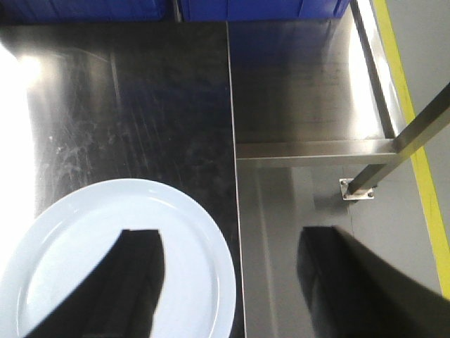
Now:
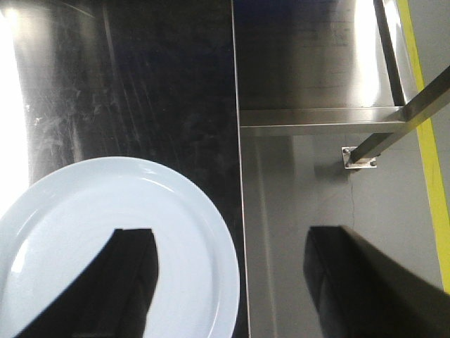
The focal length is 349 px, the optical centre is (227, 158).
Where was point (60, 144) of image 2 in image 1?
[78, 170]
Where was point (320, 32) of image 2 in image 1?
[314, 72]
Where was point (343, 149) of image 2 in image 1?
[341, 181]
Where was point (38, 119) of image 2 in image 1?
[59, 148]
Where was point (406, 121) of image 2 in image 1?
[397, 152]
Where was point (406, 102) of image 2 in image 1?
[396, 135]
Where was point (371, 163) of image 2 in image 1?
[369, 194]
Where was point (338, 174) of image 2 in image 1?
[337, 205]
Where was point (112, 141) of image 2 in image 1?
[124, 167]
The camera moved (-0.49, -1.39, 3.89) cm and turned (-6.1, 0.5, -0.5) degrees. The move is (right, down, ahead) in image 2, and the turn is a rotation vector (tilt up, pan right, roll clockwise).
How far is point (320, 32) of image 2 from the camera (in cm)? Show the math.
Same point in image 1: (314, 72)
Lens distortion: small
With the camera's turn undone = (314, 72) rotated by (6.1, -0.5, 0.5) degrees = (314, 32)
Shift in x = 314 - 320 = -6 px, too small to triangulate
Estimated depth ≈ 85.6 cm
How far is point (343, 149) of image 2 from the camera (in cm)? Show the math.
Same point in image 1: (341, 181)
Lens distortion: small
With the camera's turn undone = (341, 181) rotated by (6.1, -0.5, 0.5) degrees = (337, 145)
Shift in x = 337 - 343 = -6 px, too small to triangulate
Estimated depth ≈ 107.9 cm
